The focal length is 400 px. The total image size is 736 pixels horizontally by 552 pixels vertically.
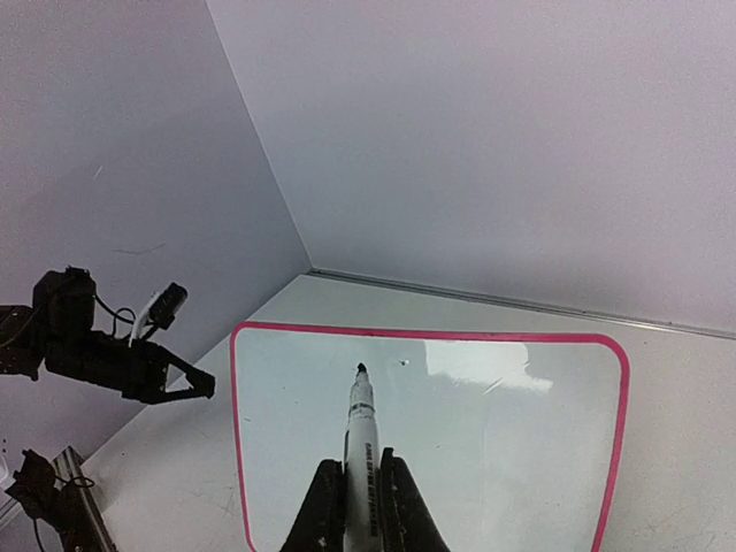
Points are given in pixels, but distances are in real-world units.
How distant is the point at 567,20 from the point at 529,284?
1.398ft

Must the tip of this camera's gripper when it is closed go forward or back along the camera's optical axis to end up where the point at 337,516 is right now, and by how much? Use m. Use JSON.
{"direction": "back", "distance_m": 0.021}

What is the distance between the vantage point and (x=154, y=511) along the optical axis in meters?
0.49

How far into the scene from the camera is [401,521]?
72 mm

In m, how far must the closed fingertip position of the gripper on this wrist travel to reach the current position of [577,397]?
0.19

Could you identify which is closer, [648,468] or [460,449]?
[460,449]

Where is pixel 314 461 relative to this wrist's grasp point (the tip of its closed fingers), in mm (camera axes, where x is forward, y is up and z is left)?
(234, -114, 43)

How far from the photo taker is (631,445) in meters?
0.36

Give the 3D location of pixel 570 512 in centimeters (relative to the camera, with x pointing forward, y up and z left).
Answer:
(21.8, -16.5, -14.8)

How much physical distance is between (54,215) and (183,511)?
565mm

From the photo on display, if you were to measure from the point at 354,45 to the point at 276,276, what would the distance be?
602 mm

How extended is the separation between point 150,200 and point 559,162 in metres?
0.75

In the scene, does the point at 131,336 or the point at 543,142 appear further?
the point at 543,142

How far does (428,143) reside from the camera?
0.61 metres

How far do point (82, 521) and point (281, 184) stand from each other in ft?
2.75

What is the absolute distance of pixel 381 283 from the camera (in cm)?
86.0

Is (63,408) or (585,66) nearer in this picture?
(585,66)

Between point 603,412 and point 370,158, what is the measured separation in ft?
1.95

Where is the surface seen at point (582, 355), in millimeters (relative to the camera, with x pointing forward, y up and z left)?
(223, -50, -142)

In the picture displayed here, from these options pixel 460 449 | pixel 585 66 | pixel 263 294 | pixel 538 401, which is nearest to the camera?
pixel 538 401

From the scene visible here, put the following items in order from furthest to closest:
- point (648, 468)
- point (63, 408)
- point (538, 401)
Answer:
1. point (63, 408)
2. point (648, 468)
3. point (538, 401)

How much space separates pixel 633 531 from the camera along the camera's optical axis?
277 mm

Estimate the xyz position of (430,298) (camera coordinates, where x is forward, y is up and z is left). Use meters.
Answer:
(0.747, -0.040, -0.135)

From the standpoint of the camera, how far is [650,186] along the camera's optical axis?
16.35 inches

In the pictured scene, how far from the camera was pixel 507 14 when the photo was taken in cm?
40.6

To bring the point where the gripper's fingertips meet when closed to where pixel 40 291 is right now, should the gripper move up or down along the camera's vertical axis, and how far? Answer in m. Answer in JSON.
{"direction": "up", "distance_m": 0.037}

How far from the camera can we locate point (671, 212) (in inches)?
16.20
